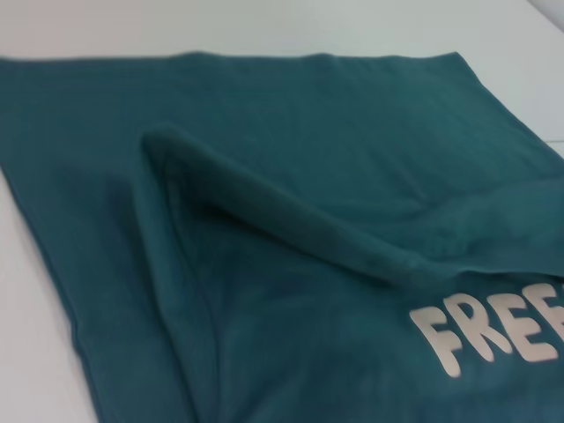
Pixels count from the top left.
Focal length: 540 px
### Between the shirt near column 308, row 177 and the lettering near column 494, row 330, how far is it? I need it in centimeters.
16.6 centimeters

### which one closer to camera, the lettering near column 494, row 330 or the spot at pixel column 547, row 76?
the lettering near column 494, row 330

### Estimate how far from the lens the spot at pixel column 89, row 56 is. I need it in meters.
0.411 meters

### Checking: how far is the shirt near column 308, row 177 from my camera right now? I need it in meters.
0.403 meters

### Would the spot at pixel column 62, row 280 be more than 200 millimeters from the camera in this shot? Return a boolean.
true

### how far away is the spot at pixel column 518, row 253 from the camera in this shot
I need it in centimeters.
42.8 centimeters

